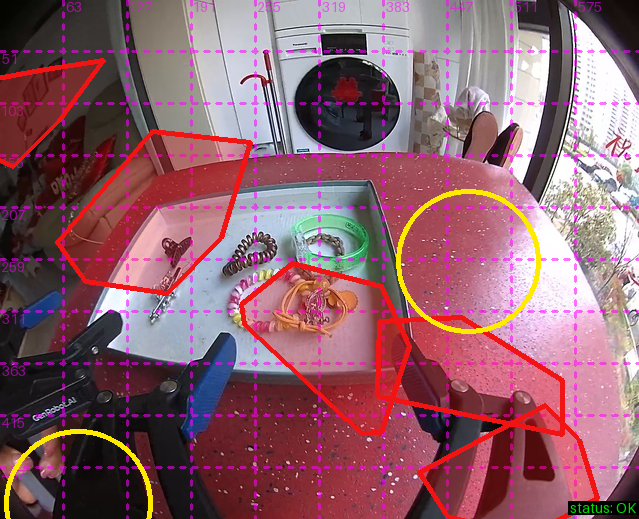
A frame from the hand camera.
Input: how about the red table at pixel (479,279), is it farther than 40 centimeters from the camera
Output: no
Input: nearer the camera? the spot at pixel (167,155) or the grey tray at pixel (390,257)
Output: the grey tray at pixel (390,257)
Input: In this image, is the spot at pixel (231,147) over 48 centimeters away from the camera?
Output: yes
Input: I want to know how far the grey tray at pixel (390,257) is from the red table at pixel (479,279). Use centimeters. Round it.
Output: around 11 centimeters
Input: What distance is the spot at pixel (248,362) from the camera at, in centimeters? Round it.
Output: around 18 centimeters
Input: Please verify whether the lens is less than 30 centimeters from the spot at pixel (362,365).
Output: yes
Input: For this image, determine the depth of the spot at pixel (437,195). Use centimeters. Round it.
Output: around 30 centimeters
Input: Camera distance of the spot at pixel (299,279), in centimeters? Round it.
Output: around 21 centimeters
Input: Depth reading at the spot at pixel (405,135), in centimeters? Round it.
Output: around 106 centimeters
